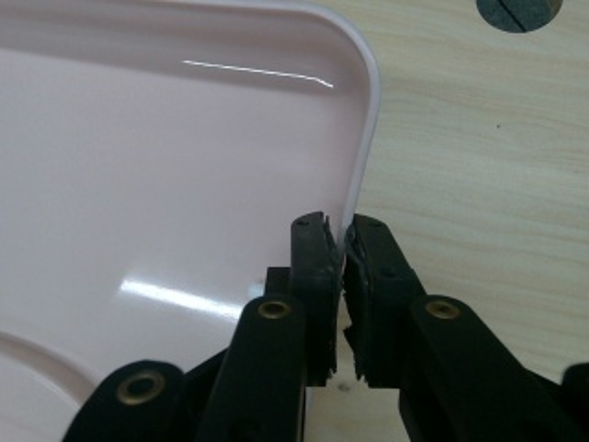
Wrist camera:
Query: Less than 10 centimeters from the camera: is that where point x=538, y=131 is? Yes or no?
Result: No.
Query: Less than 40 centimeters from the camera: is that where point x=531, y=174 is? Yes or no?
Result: Yes.
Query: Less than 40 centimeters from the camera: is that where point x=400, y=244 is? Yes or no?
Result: Yes.
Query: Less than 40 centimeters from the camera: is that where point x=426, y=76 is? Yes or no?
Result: Yes.
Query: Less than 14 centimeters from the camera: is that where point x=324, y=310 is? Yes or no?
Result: Yes.
